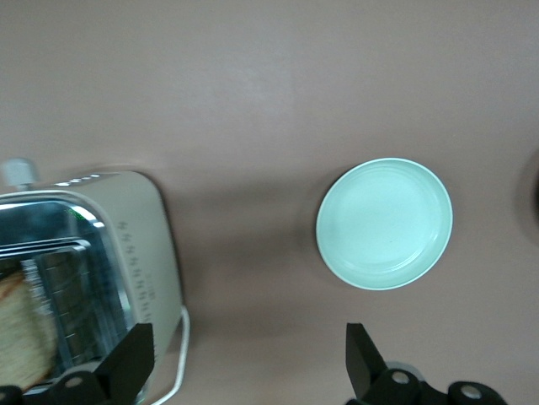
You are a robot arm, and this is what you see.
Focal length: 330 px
### How far above or below the gripper's pointing line is the brown bread slice at column 22, row 333 in the wrist camera image? Give it in cm. Spell it out.
seven centimetres down

### Lateral shift needed to align the end effector with the brown bread slice at column 22, row 333? Give it in cm. Spell it out.
twenty-three centimetres left

### Project the fingertip-to-brown bread slice at column 22, row 333 vector onto the approach axis: how long is it? Give it in cm. Spell it out.
fourteen centimetres

